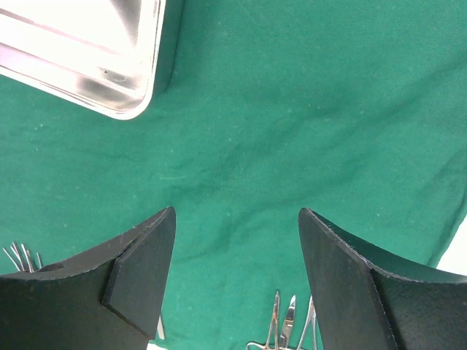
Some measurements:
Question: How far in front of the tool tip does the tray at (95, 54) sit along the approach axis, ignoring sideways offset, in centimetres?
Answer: 15.3

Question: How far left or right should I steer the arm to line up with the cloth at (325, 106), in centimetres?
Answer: 6.6 right

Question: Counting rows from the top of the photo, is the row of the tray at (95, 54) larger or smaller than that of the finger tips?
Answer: Smaller.

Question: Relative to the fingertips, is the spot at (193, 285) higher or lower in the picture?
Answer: Lower.

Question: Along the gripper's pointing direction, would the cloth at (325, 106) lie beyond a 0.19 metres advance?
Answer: No.

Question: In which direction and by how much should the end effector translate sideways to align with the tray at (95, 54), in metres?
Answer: 0.121 left

